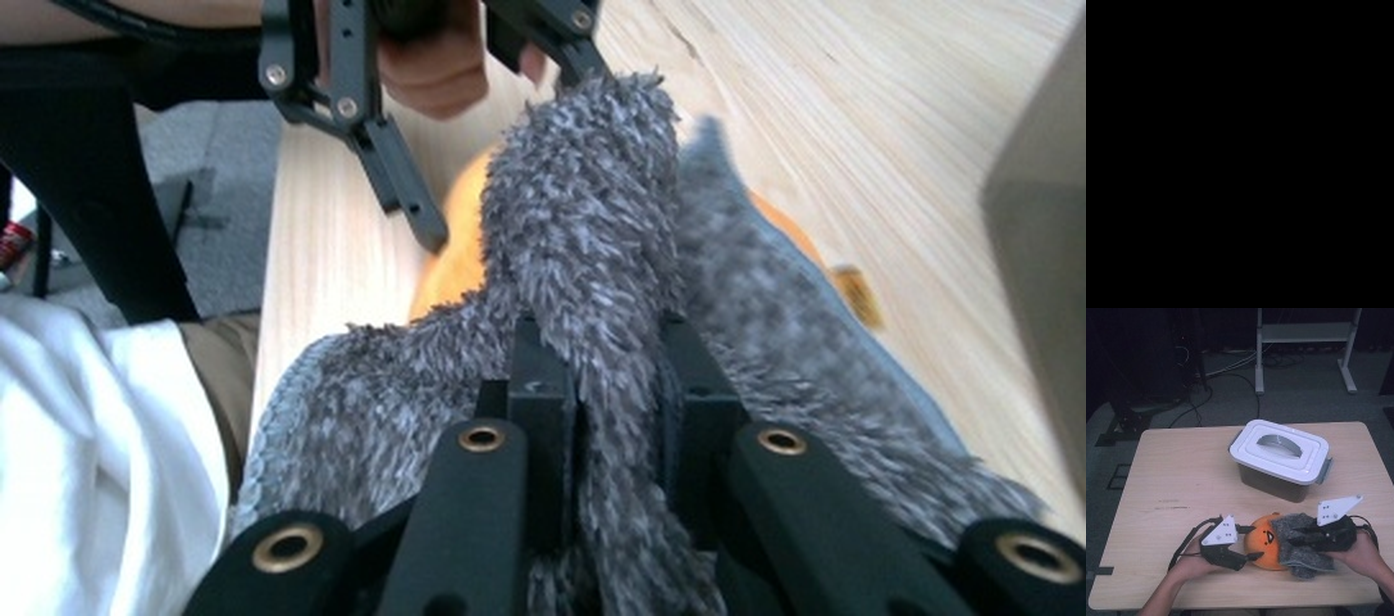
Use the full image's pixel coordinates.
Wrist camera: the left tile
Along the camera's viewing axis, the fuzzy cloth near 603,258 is 90 mm out.
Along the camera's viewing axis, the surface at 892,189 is 277 mm out.
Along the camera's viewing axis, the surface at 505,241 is 102 mm out.
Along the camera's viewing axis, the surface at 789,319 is 114 mm out.
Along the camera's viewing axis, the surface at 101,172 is 377 mm out.
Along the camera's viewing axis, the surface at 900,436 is 84 mm out.
